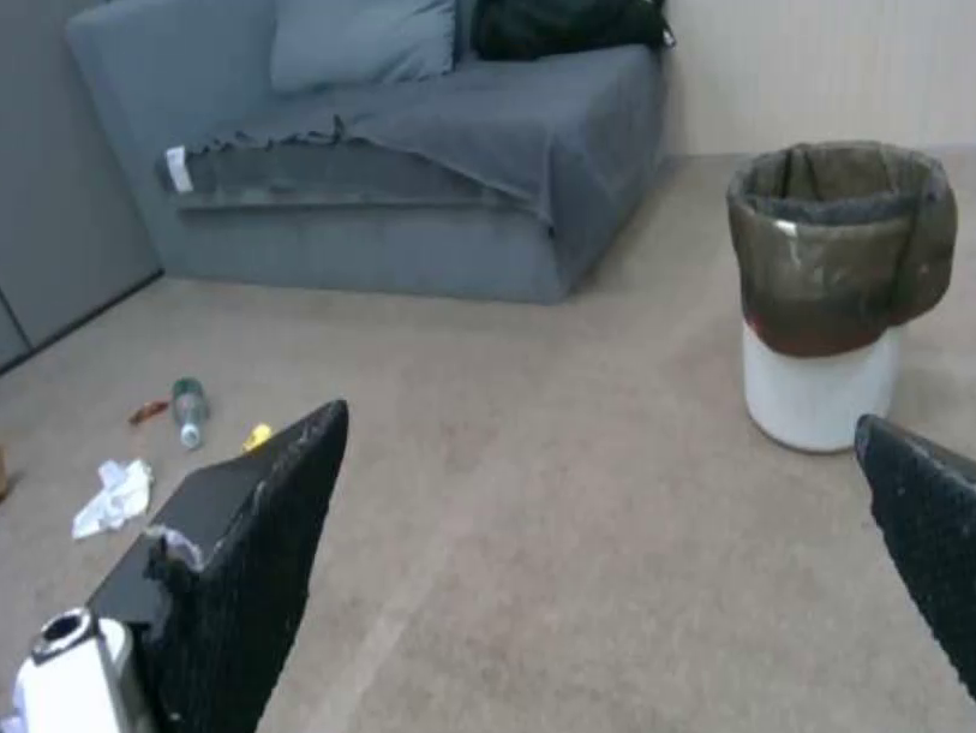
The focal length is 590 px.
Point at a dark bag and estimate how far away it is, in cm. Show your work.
Pixel: (528, 30)
Endpoints: (473, 28), (669, 28)
Size in pixels = 669 - 473 = 196 px
True size ≈ 52.6 cm
Depth = focal length × true size / size in pixels = 590 × 52.6 / 196 = 158.3 cm
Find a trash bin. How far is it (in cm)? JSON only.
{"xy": [844, 228], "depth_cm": 64.5}
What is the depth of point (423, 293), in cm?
140.5
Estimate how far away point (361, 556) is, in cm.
81.7
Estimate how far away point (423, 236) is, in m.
1.32
